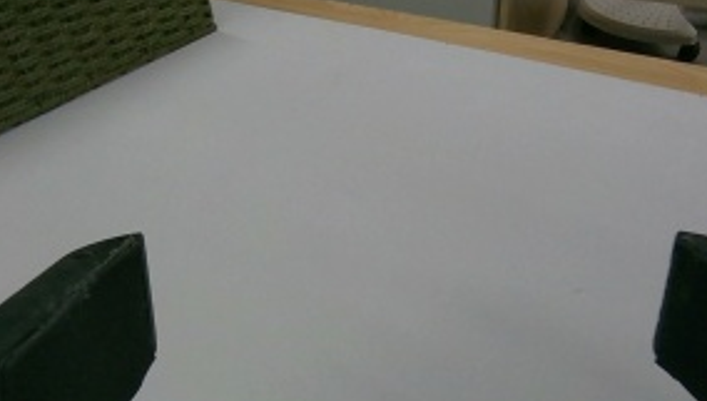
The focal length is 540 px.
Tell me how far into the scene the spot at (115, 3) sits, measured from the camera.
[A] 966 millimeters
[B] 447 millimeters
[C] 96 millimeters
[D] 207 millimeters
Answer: [B]
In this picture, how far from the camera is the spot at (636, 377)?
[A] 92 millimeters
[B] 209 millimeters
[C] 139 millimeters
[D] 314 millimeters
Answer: [B]
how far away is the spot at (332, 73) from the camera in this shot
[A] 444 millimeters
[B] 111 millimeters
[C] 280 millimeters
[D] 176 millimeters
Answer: [A]
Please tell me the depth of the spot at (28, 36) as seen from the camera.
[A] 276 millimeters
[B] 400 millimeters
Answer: [B]
